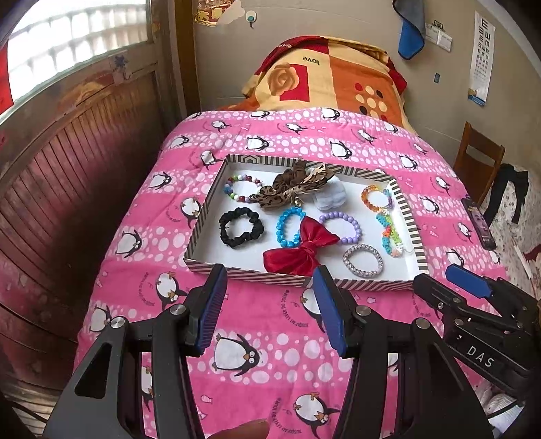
> Which is more close to camera, the folded orange blanket at x=327, y=79 or the striped shallow tray at x=206, y=210?
the striped shallow tray
> What is the distance between the camera and the leopard bow at x=289, y=188, in m?
~0.347 metres
> Which one's further back, the red bow at x=299, y=252 or the pink penguin quilt at x=272, y=342?
the red bow
> Is the black scrunchie at x=241, y=228 further back in the scene than the surface at x=191, y=180?
no
> farther from camera: the surface at x=298, y=379 than the surface at x=261, y=44?
no
> Which has more distance from the camera: the surface at x=251, y=142 or the surface at x=414, y=286?
the surface at x=251, y=142
